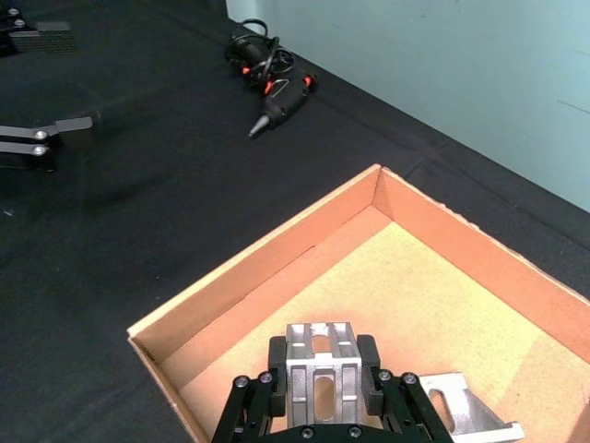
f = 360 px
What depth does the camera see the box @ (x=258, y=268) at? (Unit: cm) 23 cm
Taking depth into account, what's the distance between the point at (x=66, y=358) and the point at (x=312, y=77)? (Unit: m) 0.34 m
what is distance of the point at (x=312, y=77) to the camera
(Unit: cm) 40 cm
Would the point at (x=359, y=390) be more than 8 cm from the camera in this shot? yes
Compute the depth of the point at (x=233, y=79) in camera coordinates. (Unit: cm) 42 cm
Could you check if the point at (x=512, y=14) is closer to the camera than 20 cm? no
